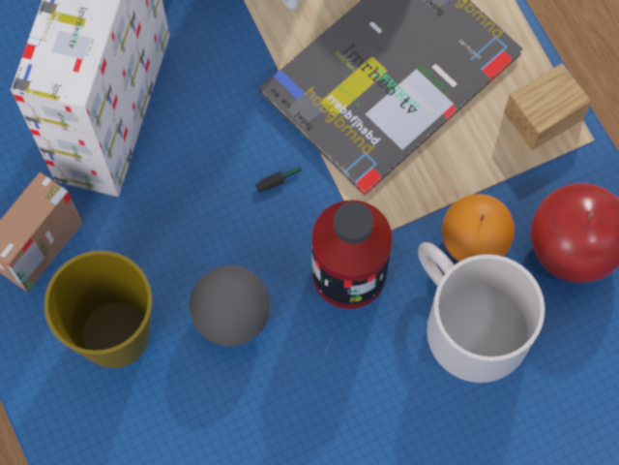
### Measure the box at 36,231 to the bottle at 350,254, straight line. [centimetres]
25.6 cm

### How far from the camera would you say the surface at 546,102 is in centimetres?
122.1 cm

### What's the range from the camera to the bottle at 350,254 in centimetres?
110.2 cm

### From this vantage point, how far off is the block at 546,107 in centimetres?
122.0 cm

